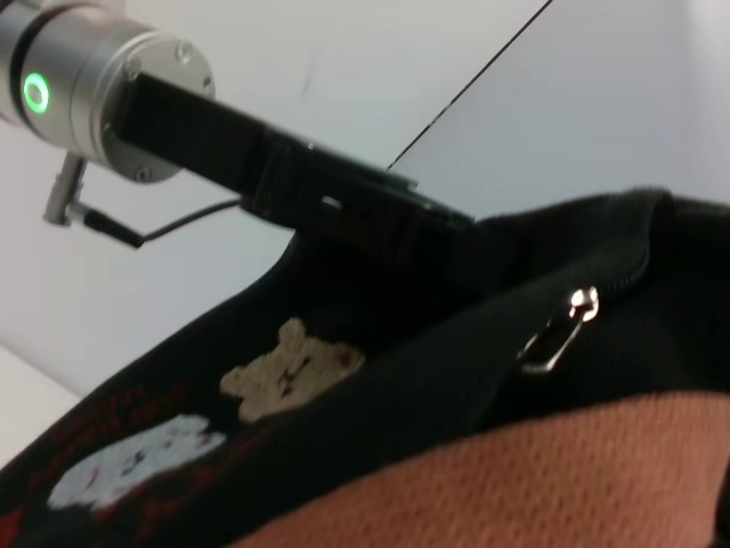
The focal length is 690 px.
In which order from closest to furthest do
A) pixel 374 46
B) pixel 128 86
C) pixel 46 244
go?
pixel 128 86 → pixel 46 244 → pixel 374 46

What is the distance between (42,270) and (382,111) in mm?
446

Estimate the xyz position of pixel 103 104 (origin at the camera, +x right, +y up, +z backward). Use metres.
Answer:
(-0.096, 0.061, -0.248)

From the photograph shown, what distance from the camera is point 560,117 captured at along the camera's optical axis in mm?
864

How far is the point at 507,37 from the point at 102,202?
589 millimetres

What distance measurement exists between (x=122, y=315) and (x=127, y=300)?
0.019 metres

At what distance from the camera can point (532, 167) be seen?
2.752 ft

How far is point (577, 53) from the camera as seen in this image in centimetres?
91.6

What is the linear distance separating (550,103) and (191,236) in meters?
0.479

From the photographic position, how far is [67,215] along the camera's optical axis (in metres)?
0.307

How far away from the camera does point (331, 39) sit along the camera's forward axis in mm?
811

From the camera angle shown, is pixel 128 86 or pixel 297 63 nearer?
pixel 128 86

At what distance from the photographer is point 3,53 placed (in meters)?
0.258

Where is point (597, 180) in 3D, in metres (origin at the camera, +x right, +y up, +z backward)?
(0.253, 0.107, -0.782)

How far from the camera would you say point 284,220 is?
0.211 meters

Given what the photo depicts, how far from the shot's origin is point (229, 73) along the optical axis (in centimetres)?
75.5

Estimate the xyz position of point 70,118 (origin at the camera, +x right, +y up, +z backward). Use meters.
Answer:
(-0.111, 0.058, -0.256)

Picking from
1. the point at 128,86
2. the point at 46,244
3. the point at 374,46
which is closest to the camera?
the point at 128,86

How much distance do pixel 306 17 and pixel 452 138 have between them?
25.7 cm

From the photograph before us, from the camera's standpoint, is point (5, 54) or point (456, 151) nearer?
point (5, 54)

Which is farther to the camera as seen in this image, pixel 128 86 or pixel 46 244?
pixel 46 244

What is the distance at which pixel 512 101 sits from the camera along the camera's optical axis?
920mm

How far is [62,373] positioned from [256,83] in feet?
1.282
